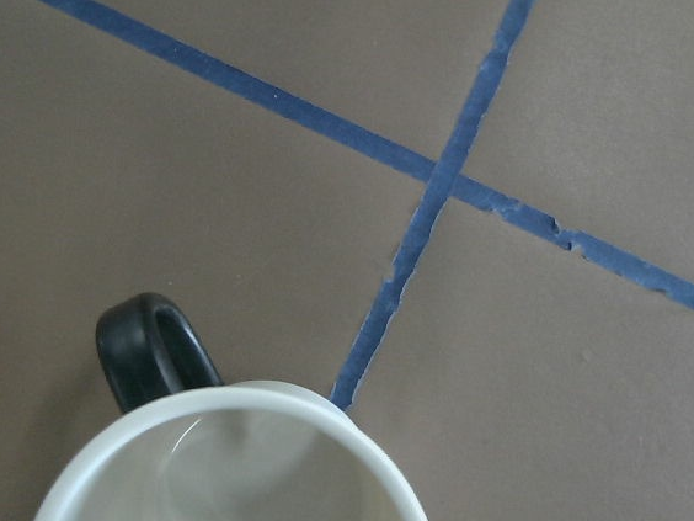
Operator: If you stretched a string from pixel x=470, y=169 straight to pixel x=49, y=362, how long would it be in meters?
Robot: 0.181 m
Operator: From this vantage point, how far off is pixel x=470, y=169 in meters?
Robot: 0.233 m
Operator: From this vantage point, how far off is pixel x=49, y=362 in meters?
Robot: 0.214 m
